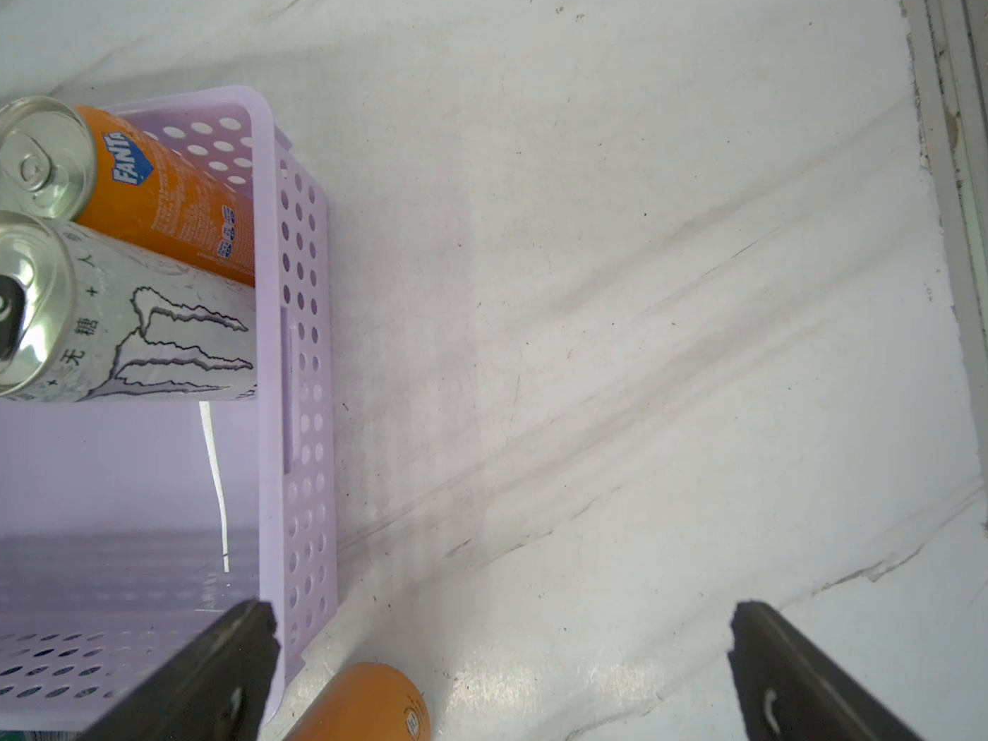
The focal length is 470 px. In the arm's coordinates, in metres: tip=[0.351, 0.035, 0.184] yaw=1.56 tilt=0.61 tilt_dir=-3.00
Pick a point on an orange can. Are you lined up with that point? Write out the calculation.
Orange can: at (363, 732)
Spot straight below the gripper: (538, 500)
Offset right in the picture ≈ -0.074 m
Offset up in the picture ≈ -0.086 m
Picture right, in the arm's axes = (cos(yaw), sin(yaw)) = (cos(1.56), sin(1.56)) = (0.011, 1.000)
Picture up, in the arm's axes = (-sin(yaw), cos(yaw)) = (-1.000, 0.011)
Move = offset right × picture right + offset up × picture up = -0.074 × (0.011, 1.000) + (-0.086) × (-1.000, 0.011) = (0.085, -0.075) m
Goal = tip + move = (0.351, 0.035) + (0.085, -0.075) = (0.436, -0.040) m
Length of the move = √(0.085² + (-0.075)²) = 0.113 m
Lined up (within 0.02 m)? 0.113 ≥ 0.02, so no
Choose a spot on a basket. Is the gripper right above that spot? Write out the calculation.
Basket: at (34, 558)
Spot straight below the gripper: (538, 500)
Offset right in the picture ≈ -0.314 m
Offset up in the picture ≈ -0.040 m
Picture right, in the arm's axes = (cos(yaw), sin(yaw)) = (cos(1.56), sin(1.56)) = (0.011, 1.000)
Picture up, in the arm's axes = (-sin(yaw), cos(yaw)) = (-1.000, 0.011)
Move = offset right × picture right + offset up × picture up = -0.314 × (0.011, 1.000) + (-0.040) × (-1.000, 0.011) = (0.037, -0.314) m
Goal = tip + move = (0.351, 0.035) + (0.037, -0.314) = (0.388, -0.279) m
Length of the move = √(0.037² + (-0.314)²) = 0.316 m
Lined up (within 0.02 m)? 0.316 ≥ 0.02, so no
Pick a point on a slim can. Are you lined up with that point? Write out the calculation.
Slim can: at (57, 314)
Spot straight below the gripper: (538, 500)
Offset right in the picture ≈ -0.140 m
Offset up in the picture ≈ 0.067 m
Picture right, in the arm's axes = (cos(yaw), sin(yaw)) = (cos(1.56), sin(1.56)) = (0.011, 1.000)
Picture up, in the arm's axes = (-sin(yaw), cos(yaw)) = (-1.000, 0.011)
Move = offset right × picture right + offset up × picture up = -0.140 × (0.011, 1.000) + 0.067 × (-1.000, 0.011) = (-0.069, -0.139) m
Goal = tip + move = (0.351, 0.035) + (-0.069, -0.139) = (0.282, -0.104) m
Length of the move = √((-0.069)² + (-0.139)²) = 0.155 m
Lined up (within 0.02 m)? 0.155 ≥ 0.02, so no
